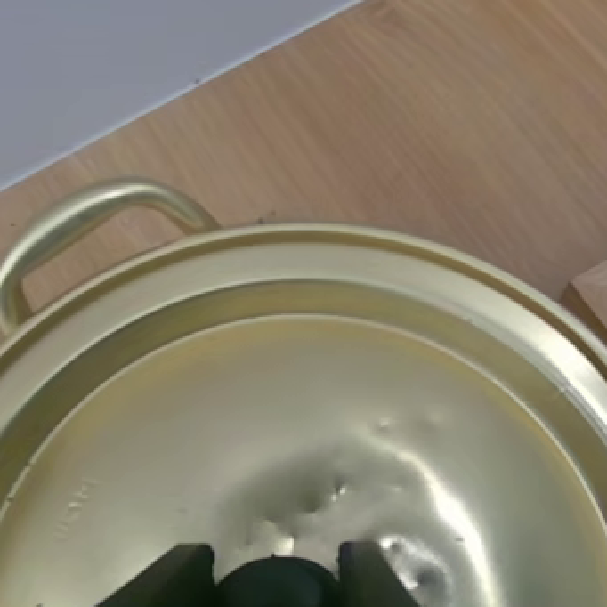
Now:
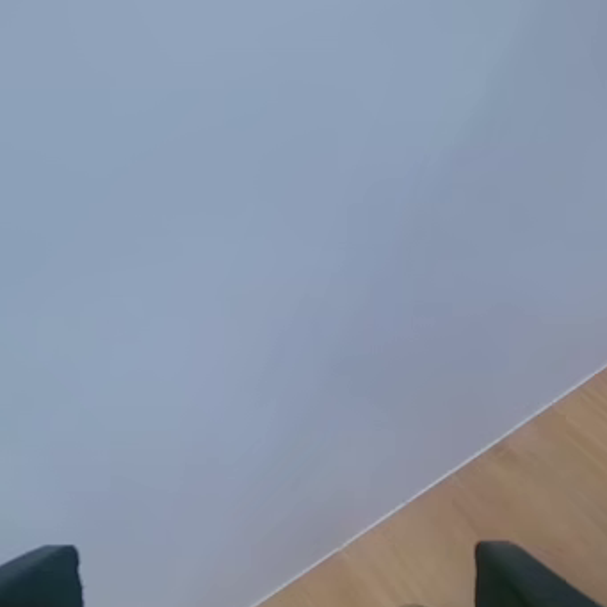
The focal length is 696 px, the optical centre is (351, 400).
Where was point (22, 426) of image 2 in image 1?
out of view
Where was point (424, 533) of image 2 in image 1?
[223, 132]
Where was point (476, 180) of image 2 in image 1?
out of view
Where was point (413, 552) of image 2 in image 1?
[199, 163]
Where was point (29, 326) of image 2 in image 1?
out of view
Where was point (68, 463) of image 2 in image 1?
out of view
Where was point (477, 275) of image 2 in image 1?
out of view
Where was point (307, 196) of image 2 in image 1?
out of view
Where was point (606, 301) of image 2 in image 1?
out of view
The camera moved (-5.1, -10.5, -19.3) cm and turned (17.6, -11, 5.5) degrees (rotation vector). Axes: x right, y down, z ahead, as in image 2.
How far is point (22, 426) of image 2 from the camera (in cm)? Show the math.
Match in image 1: out of view, so can't triangulate
Depth by eye ≈ 28.2 cm
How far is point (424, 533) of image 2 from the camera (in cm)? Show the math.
Match in image 1: (223, 132)
Lens distortion: small
Without the rotation = (223, 132) rotated by (-17.6, 11, -5.5) degrees = (349, 367)
Parallax in y = 367 - 533 = -166 px
Pixels from centre = 367 - 400 = -33 px
Depth = (focal length × move down - pixels from centre × move ahead) / parallax = (696 × (-10.5) - (-33) × (-19.3)) / (-166) = (-7308 - 636.9) / (-166) = -7944.9 / (-166) = 47.9 cm
